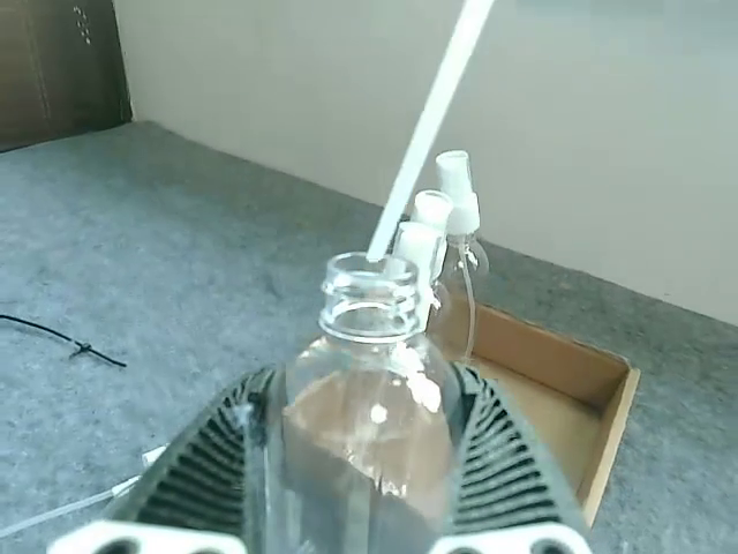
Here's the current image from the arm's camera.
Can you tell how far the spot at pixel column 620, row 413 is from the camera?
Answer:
approximately 283 mm
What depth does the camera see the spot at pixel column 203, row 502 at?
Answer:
approximately 83 mm
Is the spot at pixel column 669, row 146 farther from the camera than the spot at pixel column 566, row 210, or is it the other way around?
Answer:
the spot at pixel column 566, row 210
